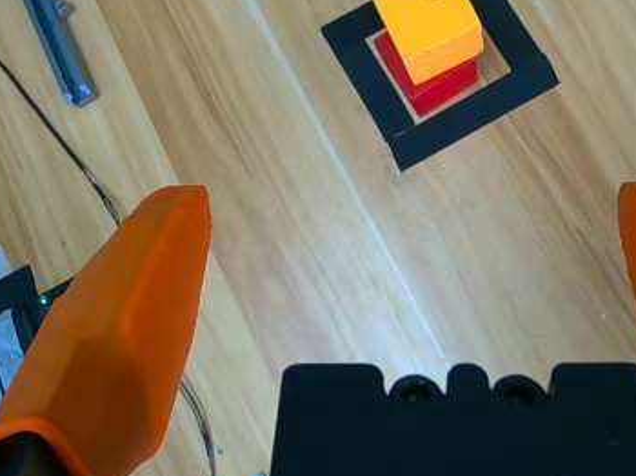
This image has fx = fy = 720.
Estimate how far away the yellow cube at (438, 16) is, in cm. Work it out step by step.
True span ~ 4.0 cm
Opposite edges: (393, 40), (469, 1)
Span in pixels = sqrt((469 - 393)**2 + (40 - 1)**2) = 85 px
Depth = focal length * true span / span in pixels = 720 * 4.0 / 85 = 33.9 cm
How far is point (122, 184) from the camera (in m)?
0.43
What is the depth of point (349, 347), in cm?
39.4
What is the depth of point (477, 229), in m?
0.39
